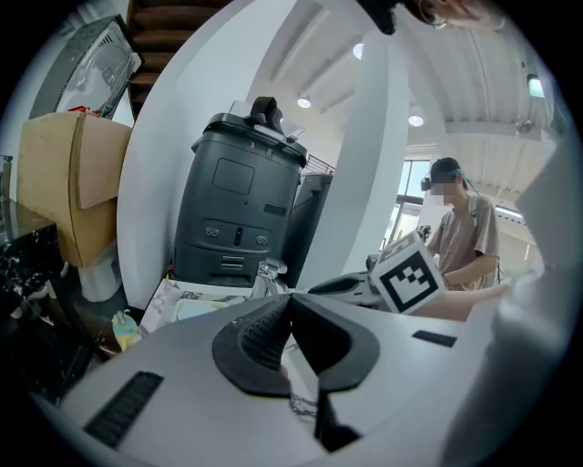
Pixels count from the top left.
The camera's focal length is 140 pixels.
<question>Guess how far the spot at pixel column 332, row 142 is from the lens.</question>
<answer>202 inches</answer>
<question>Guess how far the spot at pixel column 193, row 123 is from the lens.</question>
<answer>22 inches</answer>
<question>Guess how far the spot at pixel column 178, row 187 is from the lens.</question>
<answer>27 inches</answer>
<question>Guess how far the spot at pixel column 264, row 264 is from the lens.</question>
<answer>11 inches</answer>
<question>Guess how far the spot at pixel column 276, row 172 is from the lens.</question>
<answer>24 inches</answer>
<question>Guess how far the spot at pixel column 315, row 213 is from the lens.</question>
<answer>37 inches</answer>
